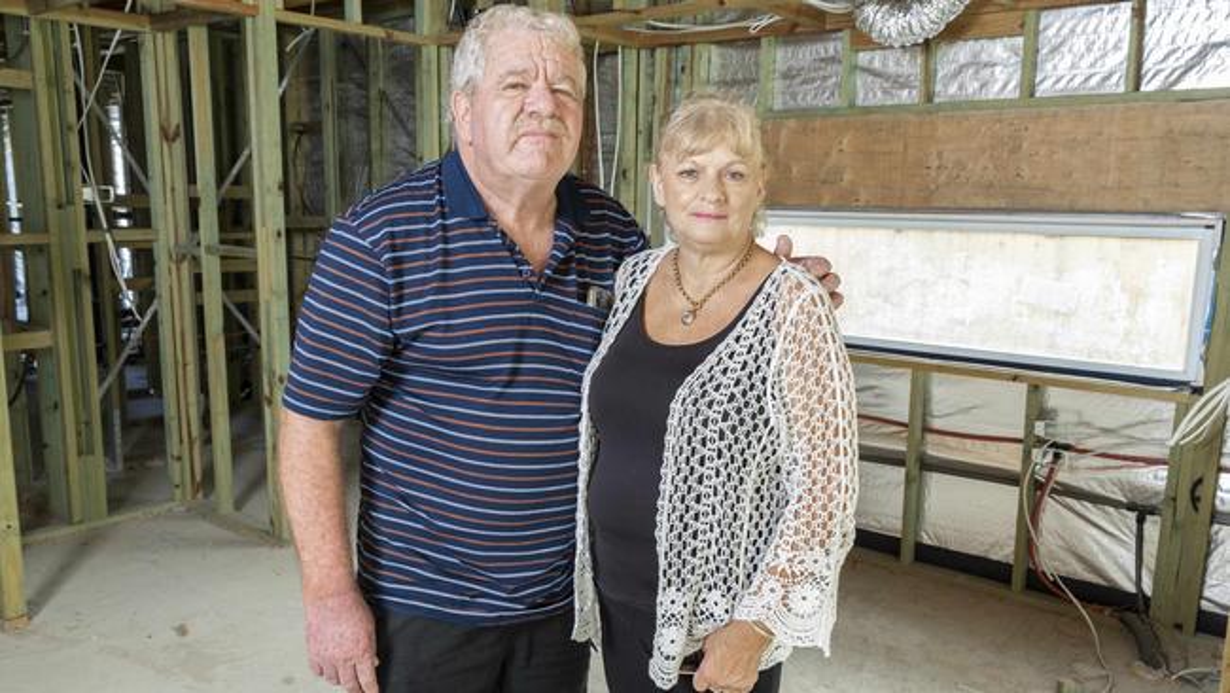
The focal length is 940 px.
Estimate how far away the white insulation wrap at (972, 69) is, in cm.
335.4
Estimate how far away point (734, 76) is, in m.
3.95
